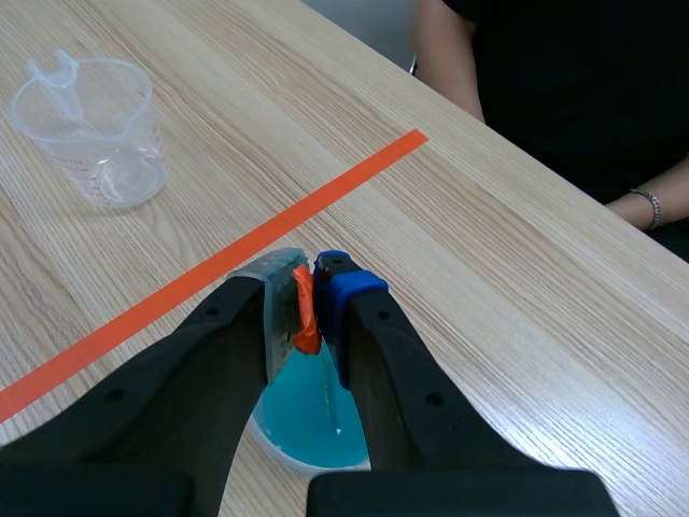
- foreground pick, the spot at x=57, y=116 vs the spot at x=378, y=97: the spot at x=57, y=116
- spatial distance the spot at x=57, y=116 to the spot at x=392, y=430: 36.5 centimeters
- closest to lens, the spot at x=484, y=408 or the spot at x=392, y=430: the spot at x=392, y=430
